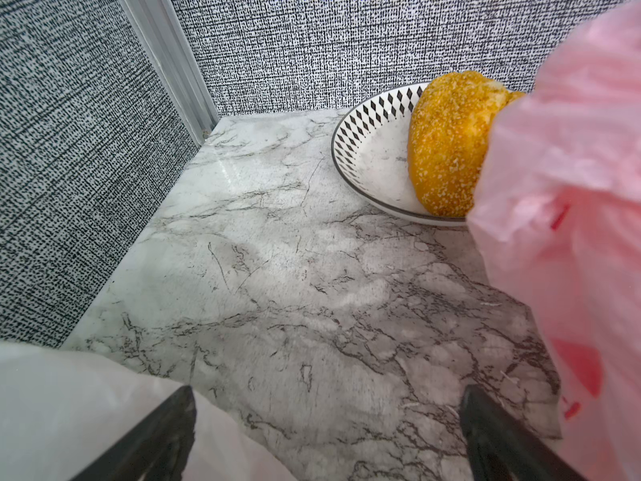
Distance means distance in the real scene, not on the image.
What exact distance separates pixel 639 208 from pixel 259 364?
0.607 ft

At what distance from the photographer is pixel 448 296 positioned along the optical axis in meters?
0.190

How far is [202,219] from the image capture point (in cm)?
27.5

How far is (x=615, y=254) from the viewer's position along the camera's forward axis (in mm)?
63

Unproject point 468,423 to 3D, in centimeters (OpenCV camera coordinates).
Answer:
(4.8, 5.5, 8.5)

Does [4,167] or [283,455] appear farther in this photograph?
[4,167]

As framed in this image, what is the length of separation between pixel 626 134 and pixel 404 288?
0.148m

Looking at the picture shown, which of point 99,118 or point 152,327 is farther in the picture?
point 99,118

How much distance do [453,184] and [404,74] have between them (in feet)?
0.864

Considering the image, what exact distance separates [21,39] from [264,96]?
25.4 centimetres

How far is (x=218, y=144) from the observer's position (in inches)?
14.47

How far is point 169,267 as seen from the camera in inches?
9.50

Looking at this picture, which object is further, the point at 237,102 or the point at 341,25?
the point at 237,102

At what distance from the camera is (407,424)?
0.148m

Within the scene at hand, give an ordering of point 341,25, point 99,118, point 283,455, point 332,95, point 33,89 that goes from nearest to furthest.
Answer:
point 283,455 → point 33,89 → point 99,118 → point 341,25 → point 332,95

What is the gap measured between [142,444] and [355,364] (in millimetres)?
127

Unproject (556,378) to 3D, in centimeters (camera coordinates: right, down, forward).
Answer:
(13.6, 7.4, 15.2)

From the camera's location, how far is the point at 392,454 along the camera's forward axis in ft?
0.462

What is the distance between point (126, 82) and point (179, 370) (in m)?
0.331

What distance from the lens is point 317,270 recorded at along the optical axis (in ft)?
0.716

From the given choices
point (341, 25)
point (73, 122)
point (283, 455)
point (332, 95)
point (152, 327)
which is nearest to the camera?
point (283, 455)

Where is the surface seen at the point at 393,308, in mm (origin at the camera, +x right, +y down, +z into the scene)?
(52, 46, 190)

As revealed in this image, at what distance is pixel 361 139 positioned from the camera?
289mm
